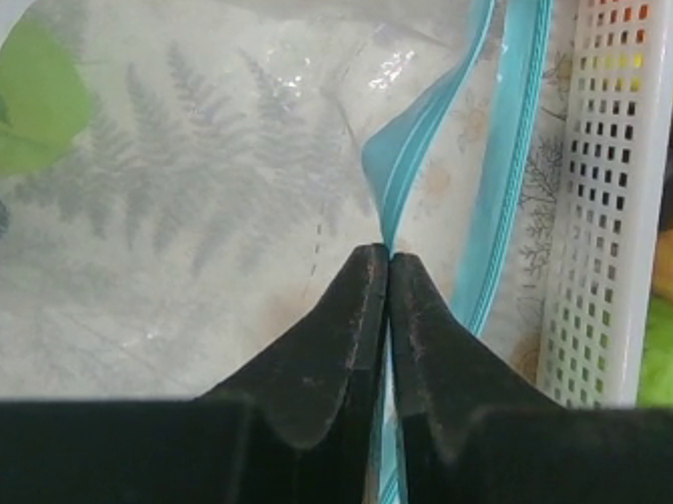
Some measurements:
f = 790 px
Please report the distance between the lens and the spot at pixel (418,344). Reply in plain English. It's about 10 centimetres away.
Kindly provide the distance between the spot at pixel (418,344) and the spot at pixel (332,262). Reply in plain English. Approximately 28 centimetres.
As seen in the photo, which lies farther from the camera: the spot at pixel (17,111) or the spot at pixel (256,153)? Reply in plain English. I'd go with the spot at pixel (256,153).
